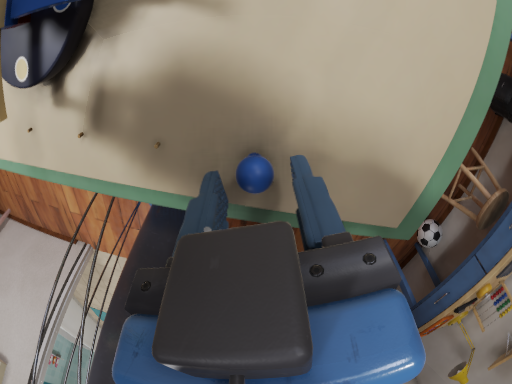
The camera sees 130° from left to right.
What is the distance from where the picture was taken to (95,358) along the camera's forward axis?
0.303 metres

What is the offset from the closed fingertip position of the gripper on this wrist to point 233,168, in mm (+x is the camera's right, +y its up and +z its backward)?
(-20, 11, -27)

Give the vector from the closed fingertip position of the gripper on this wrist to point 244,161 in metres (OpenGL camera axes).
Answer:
(-0.009, 0.012, 0.004)

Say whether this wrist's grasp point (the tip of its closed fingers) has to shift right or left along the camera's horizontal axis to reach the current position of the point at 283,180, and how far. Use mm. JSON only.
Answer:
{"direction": "right", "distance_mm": 23}

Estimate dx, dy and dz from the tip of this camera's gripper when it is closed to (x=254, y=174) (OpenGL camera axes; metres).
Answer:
(-0.002, 0.003, 0.009)

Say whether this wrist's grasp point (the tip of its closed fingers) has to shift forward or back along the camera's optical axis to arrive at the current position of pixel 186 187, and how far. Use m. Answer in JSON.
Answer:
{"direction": "forward", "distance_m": 0.038}

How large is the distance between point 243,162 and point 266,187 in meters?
0.024

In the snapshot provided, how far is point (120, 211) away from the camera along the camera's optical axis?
4.219 ft

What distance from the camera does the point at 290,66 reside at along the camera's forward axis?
0.136 m

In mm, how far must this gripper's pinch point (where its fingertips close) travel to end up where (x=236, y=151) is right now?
34

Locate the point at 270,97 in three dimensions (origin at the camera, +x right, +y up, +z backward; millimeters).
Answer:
(10, 67, -150)

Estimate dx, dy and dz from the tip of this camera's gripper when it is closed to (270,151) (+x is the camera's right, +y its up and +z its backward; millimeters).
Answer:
(11, 23, -18)

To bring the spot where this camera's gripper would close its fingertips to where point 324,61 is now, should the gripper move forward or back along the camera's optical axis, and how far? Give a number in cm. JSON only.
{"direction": "back", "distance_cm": 2.5}

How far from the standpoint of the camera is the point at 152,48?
124mm

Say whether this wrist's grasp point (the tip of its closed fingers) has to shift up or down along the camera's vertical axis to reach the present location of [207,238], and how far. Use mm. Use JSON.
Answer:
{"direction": "down", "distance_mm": 20}

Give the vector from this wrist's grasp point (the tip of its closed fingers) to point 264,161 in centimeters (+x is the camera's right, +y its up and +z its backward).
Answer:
(0.5, 1.2, 0.4)

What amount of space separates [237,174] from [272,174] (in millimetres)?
24

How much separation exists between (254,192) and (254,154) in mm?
34

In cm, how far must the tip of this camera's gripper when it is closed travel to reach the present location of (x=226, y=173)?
4.0

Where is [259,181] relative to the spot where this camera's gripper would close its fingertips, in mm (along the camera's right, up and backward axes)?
(1, -2, 7)
